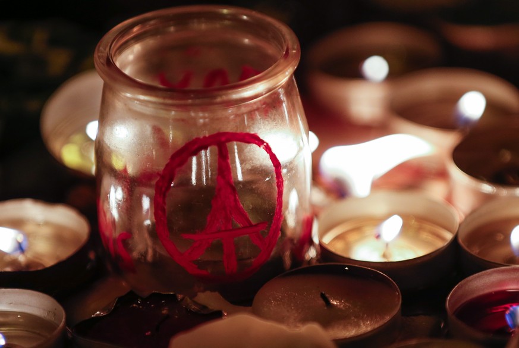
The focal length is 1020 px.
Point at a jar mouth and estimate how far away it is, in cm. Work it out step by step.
Location: (197, 55)
Edges: (94, 58), (299, 51)
Apparent size = √((299 - 94)² + (58 - 51)²) = 205 px
Real size ≈ 5.8 cm
Depth = focal length · real size / apparent size = 1020 · 5.8 / 205 = 28.9 cm
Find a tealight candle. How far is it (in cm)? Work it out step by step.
Location: (392, 252)
Edges: (319, 225), (453, 245)
Apparent size = √((453 - 319)² + (245 - 225)²) = 135 px
Real size ≈ 4.0 cm
Depth = focal length · real size / apparent size = 1020 · 4.0 / 135 = 30.2 cm
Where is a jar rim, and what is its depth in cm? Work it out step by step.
Location: (197, 94)
Edges: (94, 58), (299, 56)
Apparent size = √((299 - 94)² + (58 - 56)²) = 205 px
Real size ≈ 5.3 cm
Depth = focal length · real size / apparent size = 1020 · 5.3 / 205 = 26.4 cm
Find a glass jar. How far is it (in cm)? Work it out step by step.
Location: (201, 150)
Edges: (194, 8), (211, 288)
Apparent size = √((211 - 194)² + (288 - 8)²) = 281 px
Real size ≈ 7.5 cm
Depth = focal length · real size / apparent size = 1020 · 7.5 / 281 = 27.2 cm
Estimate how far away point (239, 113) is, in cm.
26.4
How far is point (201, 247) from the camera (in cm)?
27.1
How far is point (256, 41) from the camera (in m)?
0.291
